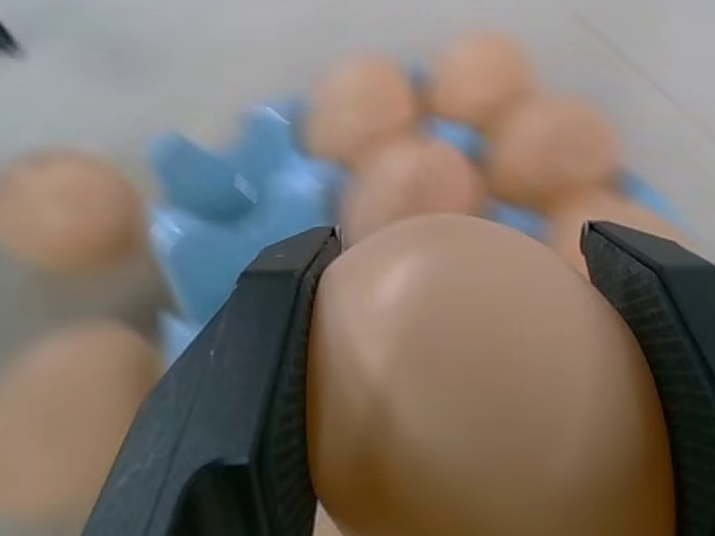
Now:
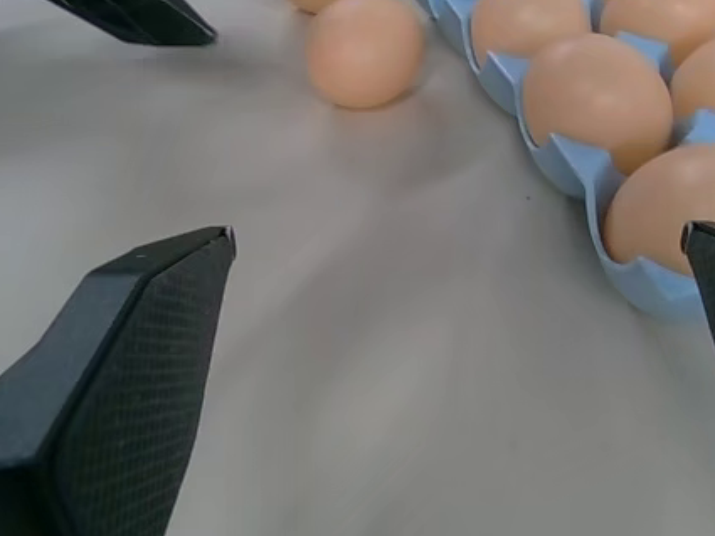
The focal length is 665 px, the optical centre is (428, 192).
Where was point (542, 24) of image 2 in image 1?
hidden
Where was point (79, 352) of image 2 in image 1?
on the gripper
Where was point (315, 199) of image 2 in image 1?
out of view
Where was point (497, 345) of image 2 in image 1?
out of view
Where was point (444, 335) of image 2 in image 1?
out of view
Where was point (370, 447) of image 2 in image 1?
out of view
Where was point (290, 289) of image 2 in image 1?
out of view
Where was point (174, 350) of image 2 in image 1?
on the gripper
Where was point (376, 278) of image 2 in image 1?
out of view
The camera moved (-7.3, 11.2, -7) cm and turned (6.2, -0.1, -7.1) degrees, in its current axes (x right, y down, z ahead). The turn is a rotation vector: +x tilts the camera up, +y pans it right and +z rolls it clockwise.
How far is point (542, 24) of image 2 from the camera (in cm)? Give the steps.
Match in image 1: hidden, so can't triangulate
Estimated depth ≈ 22.5 cm
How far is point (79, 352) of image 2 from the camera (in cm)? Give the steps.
Match in image 1: it moves with the camera, so can't triangulate
Estimated depth ≈ 6.3 cm
